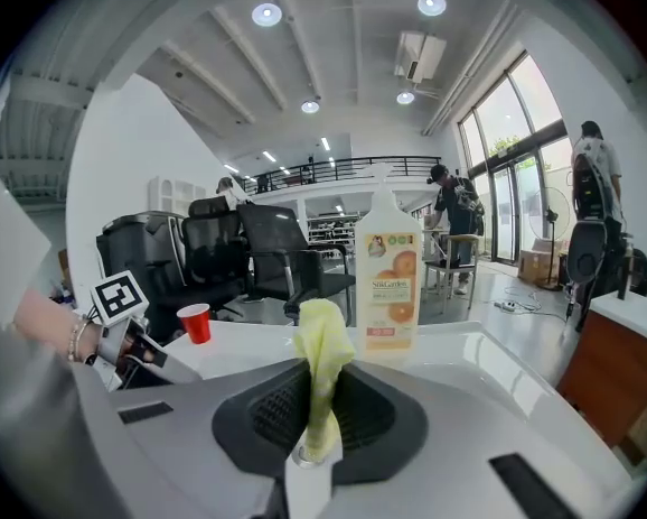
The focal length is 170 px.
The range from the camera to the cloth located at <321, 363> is 9 cm.
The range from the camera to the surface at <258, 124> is 519 cm.
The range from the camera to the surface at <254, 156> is 572 cm.
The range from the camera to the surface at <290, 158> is 578 cm.
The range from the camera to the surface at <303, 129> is 530 cm.
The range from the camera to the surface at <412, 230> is 21 cm.
